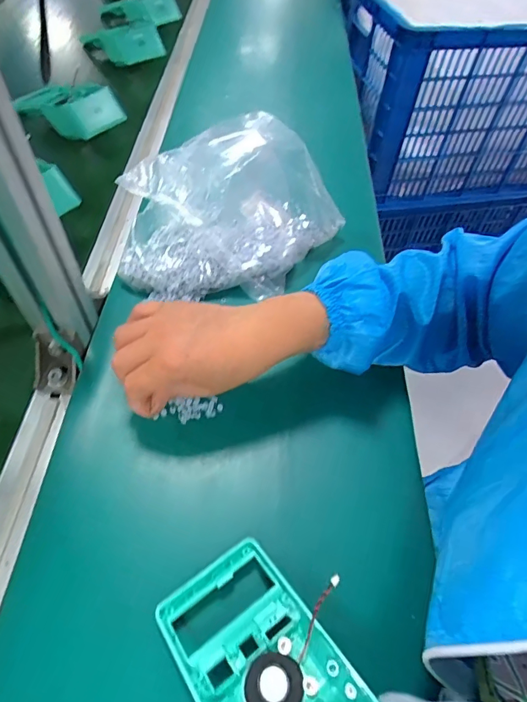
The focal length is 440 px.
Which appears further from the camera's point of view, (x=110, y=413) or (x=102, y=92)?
(x=102, y=92)

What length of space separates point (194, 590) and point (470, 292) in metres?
0.303

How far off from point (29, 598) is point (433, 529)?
11.74 inches

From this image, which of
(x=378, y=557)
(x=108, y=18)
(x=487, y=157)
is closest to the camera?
(x=378, y=557)

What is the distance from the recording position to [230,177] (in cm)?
46.0

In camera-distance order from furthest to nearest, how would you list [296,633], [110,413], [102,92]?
[102,92], [110,413], [296,633]

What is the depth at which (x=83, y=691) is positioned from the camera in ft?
0.890

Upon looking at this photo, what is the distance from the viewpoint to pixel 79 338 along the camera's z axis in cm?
39.1

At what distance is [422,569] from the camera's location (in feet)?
1.063

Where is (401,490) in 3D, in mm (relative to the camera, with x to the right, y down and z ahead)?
(115, 116, 366)

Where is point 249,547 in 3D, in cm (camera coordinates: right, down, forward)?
(-1.0, 13.9, 31.1)

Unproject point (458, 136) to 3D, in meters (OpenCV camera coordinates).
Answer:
(0.455, -0.502, 1.027)

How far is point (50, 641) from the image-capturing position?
282 mm

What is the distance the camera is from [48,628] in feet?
0.939

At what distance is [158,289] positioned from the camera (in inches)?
17.91

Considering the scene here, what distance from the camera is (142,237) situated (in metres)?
0.472

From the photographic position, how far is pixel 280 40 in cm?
136.2

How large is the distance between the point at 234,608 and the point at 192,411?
0.506ft

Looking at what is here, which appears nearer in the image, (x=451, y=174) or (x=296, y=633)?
(x=296, y=633)

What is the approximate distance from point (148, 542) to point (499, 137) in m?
1.174

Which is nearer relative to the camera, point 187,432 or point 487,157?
point 187,432

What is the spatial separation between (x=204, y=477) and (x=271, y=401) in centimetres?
8.9

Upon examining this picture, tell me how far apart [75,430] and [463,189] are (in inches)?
46.27
